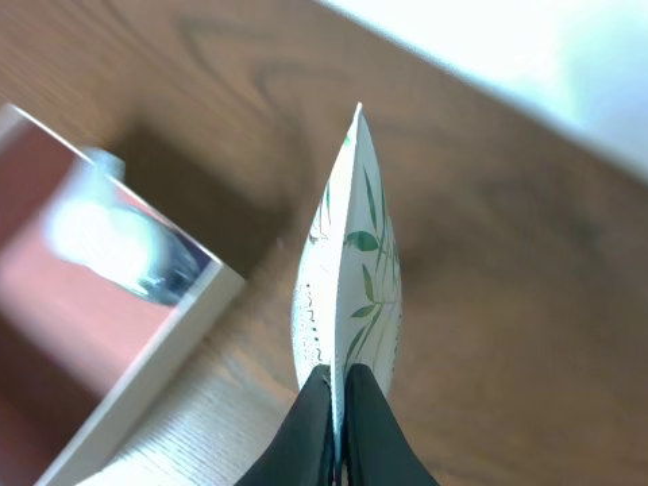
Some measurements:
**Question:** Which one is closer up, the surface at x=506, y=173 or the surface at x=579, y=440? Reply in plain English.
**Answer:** The surface at x=579, y=440, I think.

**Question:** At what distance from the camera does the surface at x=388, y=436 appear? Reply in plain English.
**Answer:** Close to 6.6 cm.

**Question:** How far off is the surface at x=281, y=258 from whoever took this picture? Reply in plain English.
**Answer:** About 37.9 cm from the camera.

